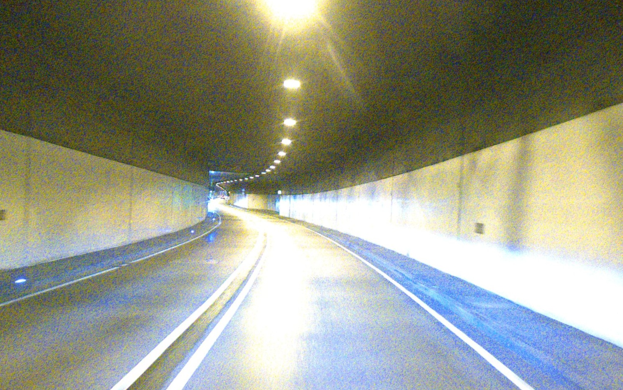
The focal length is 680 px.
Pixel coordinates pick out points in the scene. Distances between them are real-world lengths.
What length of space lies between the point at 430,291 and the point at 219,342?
19.6 feet

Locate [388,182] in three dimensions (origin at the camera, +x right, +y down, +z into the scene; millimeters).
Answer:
(3030, -471, 26523)

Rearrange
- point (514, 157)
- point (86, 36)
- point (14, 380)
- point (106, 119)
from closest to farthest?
1. point (14, 380)
2. point (514, 157)
3. point (86, 36)
4. point (106, 119)

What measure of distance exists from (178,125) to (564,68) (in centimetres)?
2263

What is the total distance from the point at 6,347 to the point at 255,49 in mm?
9229

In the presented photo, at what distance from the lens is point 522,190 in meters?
11.1

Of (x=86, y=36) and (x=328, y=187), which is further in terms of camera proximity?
(x=328, y=187)

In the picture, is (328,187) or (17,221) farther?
(328,187)

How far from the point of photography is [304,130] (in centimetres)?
2871

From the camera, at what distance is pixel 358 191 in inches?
1419

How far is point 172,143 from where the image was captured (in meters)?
33.5

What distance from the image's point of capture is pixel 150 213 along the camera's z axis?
2840 cm

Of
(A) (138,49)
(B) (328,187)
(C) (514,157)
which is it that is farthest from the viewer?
(B) (328,187)

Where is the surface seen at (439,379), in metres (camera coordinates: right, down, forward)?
(1.21, 1.65, 6.29)

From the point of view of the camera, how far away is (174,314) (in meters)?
10.1

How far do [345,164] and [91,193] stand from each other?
23.9 m

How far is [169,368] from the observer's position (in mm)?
6615

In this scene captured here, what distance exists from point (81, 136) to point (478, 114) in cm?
1067

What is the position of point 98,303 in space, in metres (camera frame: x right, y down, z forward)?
(-3.44, 1.67, 11.03)

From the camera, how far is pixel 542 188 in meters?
10.1

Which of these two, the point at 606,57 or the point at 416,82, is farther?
the point at 416,82

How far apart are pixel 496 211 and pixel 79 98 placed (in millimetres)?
11554

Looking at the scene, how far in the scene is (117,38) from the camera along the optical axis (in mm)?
14543
